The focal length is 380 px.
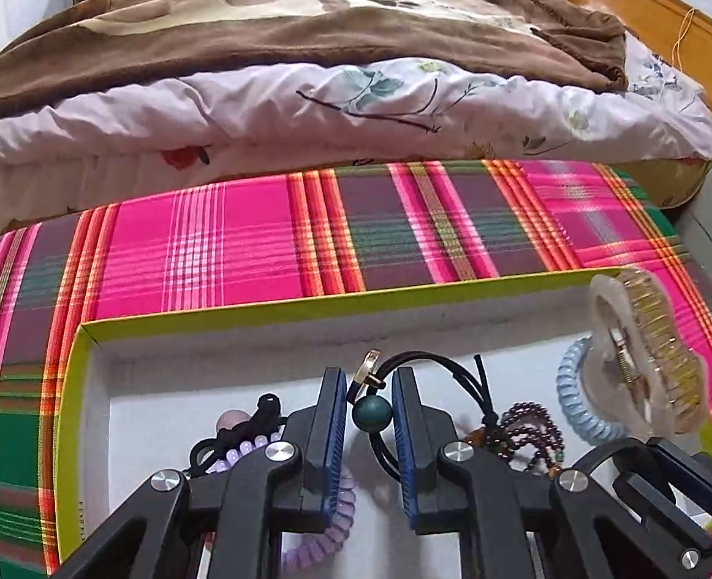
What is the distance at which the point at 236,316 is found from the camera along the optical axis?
0.14 m

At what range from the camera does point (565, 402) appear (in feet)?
0.50

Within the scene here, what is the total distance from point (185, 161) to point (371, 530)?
1.564 feet

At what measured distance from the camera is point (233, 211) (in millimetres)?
209

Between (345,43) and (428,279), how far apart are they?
1.589 ft

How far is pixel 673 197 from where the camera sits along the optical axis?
69.6 cm

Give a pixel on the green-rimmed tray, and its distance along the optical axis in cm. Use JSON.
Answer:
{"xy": [70, 403], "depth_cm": 10.8}

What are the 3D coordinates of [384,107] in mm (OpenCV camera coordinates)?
(35, -233, 442)

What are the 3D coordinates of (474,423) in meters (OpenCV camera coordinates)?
(0.050, 0.058, 0.149)

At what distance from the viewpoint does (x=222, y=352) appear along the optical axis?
14.7 cm

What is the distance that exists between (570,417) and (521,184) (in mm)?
174

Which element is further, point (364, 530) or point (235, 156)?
point (235, 156)

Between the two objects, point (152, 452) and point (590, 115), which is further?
point (590, 115)

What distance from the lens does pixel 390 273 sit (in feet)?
0.64

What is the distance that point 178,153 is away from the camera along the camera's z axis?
43.4 centimetres

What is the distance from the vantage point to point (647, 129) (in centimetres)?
57.0

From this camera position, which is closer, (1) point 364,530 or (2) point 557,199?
(1) point 364,530

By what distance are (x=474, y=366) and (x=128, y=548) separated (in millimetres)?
152
